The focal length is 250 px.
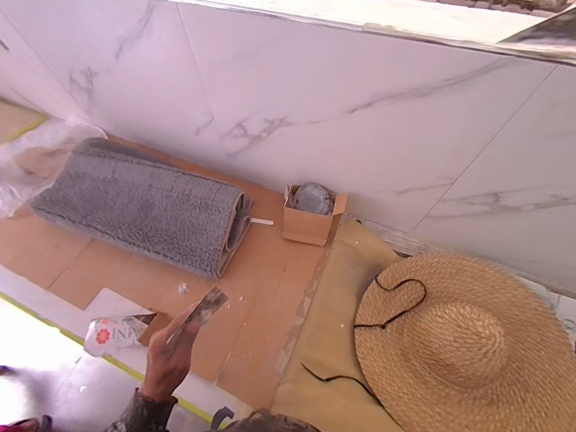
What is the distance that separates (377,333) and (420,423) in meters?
0.191

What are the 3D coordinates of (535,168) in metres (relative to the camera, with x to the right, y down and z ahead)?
(0.459, -0.088, 0.459)

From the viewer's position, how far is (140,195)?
0.745 m

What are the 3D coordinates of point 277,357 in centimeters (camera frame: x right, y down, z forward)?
(-2.6, 33.8, 59.1)

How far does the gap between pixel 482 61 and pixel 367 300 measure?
0.583m

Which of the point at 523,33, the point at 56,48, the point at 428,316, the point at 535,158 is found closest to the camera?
the point at 523,33

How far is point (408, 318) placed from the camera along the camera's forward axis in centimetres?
68.1

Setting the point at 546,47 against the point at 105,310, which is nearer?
the point at 546,47

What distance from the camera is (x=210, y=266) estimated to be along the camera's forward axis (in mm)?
645

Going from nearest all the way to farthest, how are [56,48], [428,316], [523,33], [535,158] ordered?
[523,33] < [535,158] < [428,316] < [56,48]

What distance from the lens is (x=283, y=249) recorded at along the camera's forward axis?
734mm

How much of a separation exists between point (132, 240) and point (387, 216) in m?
0.716

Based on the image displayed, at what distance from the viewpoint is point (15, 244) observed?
0.806 metres

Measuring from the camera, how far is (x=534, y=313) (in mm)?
607

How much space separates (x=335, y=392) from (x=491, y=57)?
2.304ft

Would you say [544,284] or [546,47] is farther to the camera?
[544,284]

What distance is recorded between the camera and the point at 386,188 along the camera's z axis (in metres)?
0.637

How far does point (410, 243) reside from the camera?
2.438ft

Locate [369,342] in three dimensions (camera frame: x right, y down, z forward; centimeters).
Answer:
(21.2, 33.2, 64.8)

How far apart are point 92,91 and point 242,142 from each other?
573 mm

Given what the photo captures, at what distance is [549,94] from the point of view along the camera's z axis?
1.173 feet

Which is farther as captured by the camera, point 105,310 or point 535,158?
point 105,310

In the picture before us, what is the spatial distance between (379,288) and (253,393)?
1.386 ft
